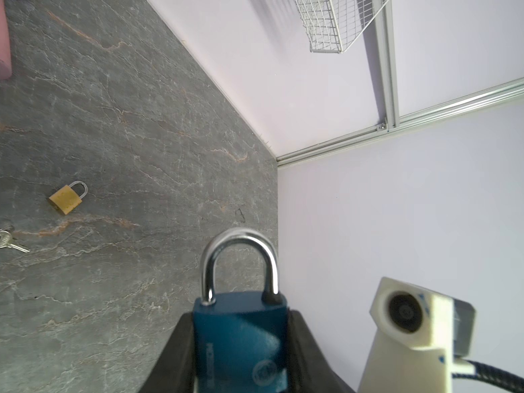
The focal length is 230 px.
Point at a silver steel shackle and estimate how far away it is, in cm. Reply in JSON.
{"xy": [237, 235], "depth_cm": 9.3}
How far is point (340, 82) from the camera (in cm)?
62.7
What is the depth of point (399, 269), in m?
0.594
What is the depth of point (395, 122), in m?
0.693
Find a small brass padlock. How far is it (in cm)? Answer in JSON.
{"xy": [65, 200], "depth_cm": 26.3}
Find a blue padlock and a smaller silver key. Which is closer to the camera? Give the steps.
Blue padlock: at (239, 320), depth ≈ 8.5 cm
Smaller silver key: at (2, 238), depth ≈ 22.1 cm
Comparison: 8.5 < 22.1
Closer: blue padlock
